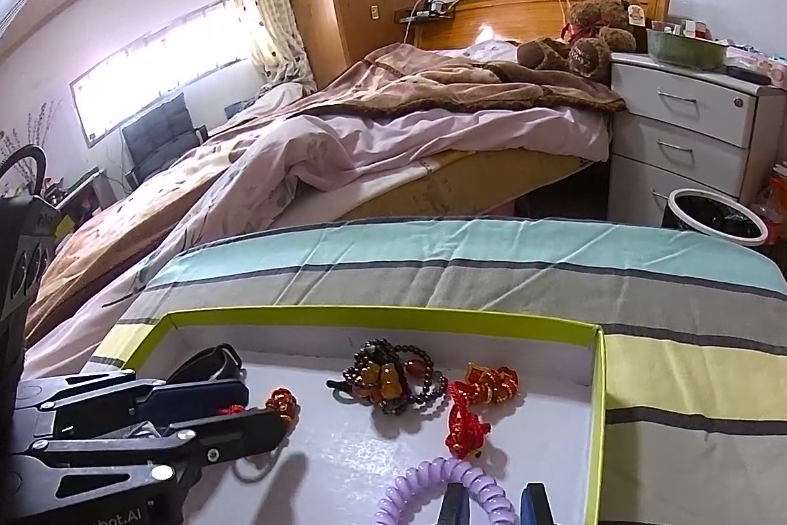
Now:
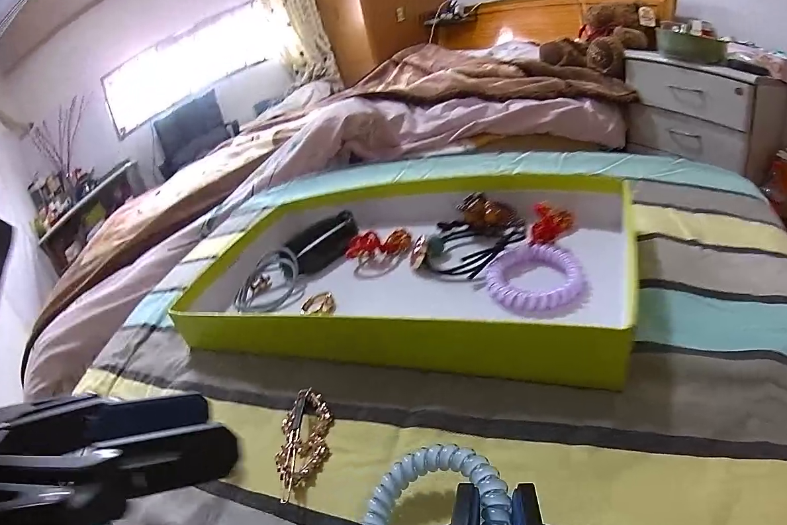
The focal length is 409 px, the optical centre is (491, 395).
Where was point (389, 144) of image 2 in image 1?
[342, 167]
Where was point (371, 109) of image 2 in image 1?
[320, 128]
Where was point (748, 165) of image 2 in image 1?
[744, 184]
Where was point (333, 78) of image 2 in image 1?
[305, 79]
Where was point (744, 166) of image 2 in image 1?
[740, 186]
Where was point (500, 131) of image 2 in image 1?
[468, 147]
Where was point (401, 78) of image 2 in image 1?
[372, 81]
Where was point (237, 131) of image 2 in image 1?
[205, 137]
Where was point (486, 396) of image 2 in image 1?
out of view
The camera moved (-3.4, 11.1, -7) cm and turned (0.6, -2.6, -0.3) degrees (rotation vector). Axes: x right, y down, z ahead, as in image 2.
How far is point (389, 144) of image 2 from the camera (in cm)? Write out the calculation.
Same point in image 1: (342, 167)
Lens distortion: too large to triangulate
Depth ~ 73.5 cm
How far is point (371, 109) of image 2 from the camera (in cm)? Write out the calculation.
Same point in image 1: (320, 128)
Lens distortion: too large to triangulate
Depth ~ 65.8 cm
